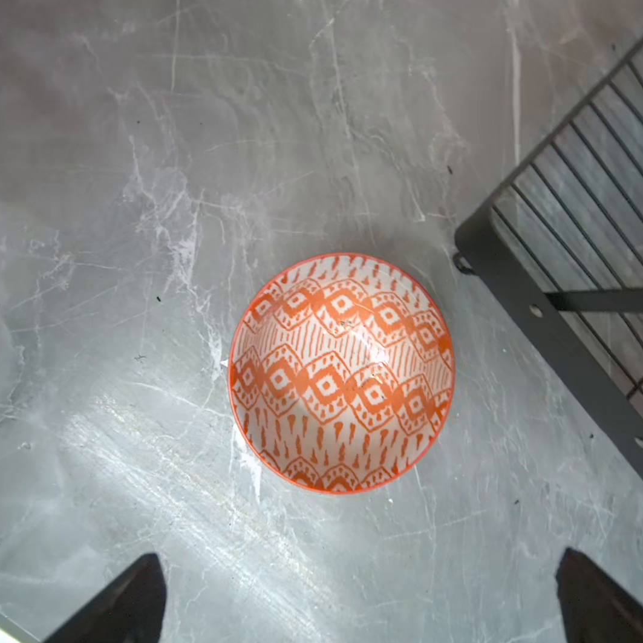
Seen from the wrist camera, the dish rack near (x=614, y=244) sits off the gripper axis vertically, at 17mm up.
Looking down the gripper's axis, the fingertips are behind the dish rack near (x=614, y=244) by 218mm.
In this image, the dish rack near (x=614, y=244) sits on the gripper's right.
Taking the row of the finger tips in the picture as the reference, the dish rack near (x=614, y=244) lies above it.
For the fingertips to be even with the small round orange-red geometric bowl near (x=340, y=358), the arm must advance 157mm.
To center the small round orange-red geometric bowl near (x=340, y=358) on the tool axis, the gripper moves 10mm to the left and 33mm down.
